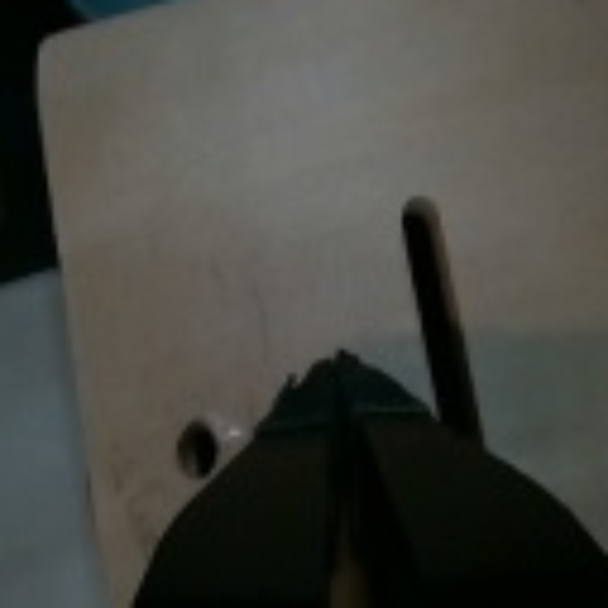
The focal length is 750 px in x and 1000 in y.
> I need to know: is the point at (x=557, y=524) nearer the camera than the point at (x=591, y=495) is? Format: JSON
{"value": true}
> Looking from the camera, how much further away is the point at (x=304, y=457) than the point at (x=227, y=576)? Give it in centimetres. Format: JSON
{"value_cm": 2.2}
> how far apart the point at (x=557, y=524) and the point at (x=280, y=495)
Give it in centimetres. Format: JSON
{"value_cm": 3.2}
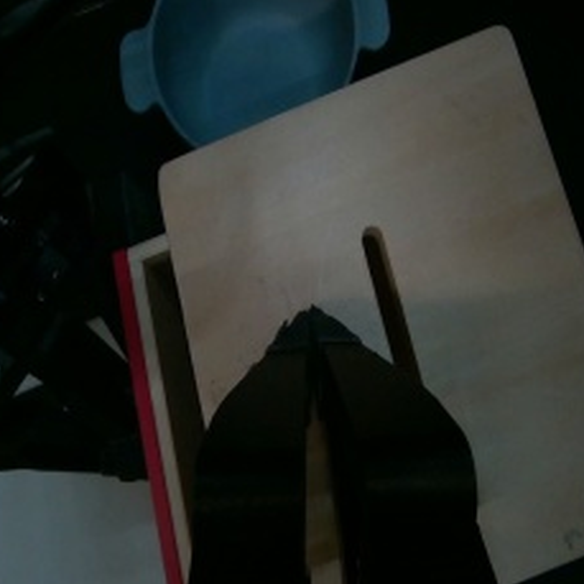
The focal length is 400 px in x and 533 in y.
> I need to know: is the point at (x=251, y=409) nearer the camera than the point at (x=452, y=371) is? Format: JSON
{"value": true}
> how far apart the point at (x=483, y=179) and the point at (x=569, y=355)
Give it in centimetres. Format: JSON
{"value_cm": 5.3}
